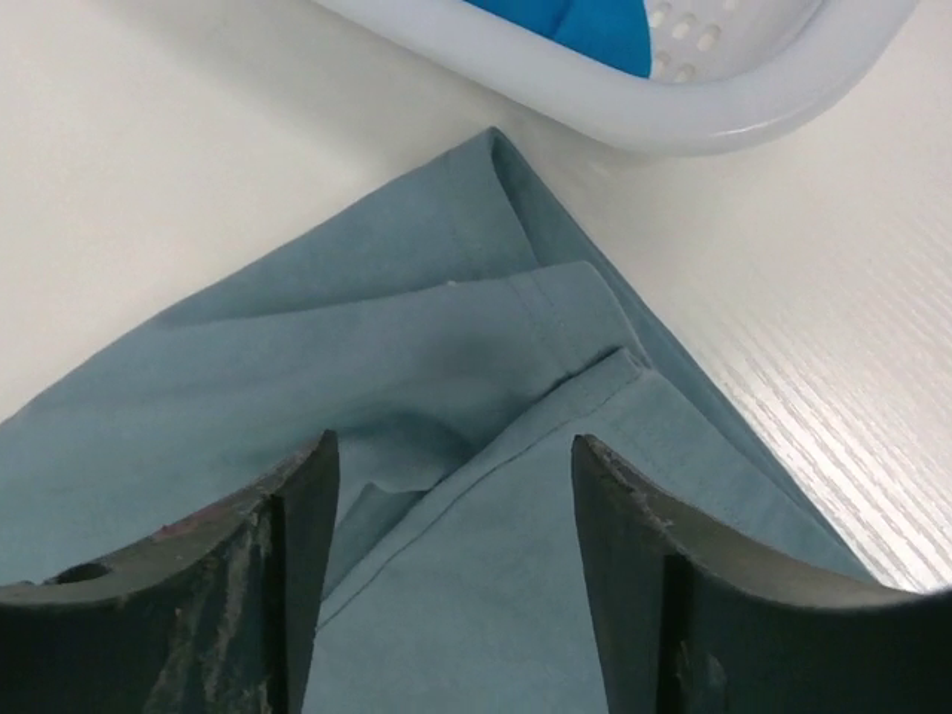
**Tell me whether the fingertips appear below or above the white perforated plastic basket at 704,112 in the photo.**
below

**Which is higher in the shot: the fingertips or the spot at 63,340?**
the spot at 63,340

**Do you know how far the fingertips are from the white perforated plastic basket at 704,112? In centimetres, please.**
8.7 centimetres

